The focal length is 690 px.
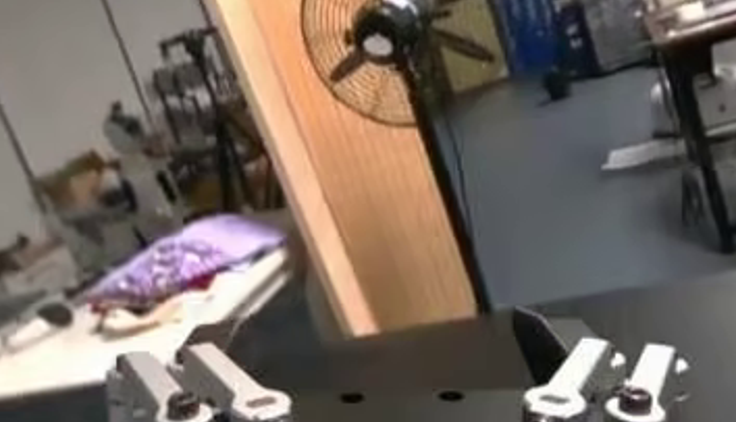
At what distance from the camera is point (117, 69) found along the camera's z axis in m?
4.812

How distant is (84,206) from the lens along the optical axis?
9.656 feet

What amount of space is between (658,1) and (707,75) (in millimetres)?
478

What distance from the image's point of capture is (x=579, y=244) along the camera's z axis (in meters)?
2.836

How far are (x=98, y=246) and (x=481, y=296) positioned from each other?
6.287ft

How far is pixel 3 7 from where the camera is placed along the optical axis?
13.399 ft

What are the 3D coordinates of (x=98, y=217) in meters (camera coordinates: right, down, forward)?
(-1.141, 0.025, 2.878)

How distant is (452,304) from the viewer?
220.1cm

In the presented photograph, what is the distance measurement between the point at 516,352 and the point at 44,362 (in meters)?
0.813

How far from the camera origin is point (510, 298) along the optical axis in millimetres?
2585

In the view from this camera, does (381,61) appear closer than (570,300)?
No

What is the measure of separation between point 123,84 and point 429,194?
3465 mm

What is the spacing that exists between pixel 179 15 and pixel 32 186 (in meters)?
2.031

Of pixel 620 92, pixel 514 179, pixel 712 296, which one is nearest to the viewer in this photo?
pixel 712 296

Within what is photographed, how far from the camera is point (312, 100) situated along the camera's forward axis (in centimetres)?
209.0

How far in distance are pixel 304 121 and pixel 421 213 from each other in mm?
458

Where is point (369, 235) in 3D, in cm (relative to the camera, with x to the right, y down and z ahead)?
(0.2, 7.7, 220.6)

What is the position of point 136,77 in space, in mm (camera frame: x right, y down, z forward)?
(-1717, -984, 4970)

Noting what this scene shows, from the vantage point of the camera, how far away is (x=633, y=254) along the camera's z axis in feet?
8.386

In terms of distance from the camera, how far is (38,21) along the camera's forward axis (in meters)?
4.294

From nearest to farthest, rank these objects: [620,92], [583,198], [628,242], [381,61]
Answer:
1. [381,61]
2. [628,242]
3. [583,198]
4. [620,92]

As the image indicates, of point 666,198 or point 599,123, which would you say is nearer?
point 666,198
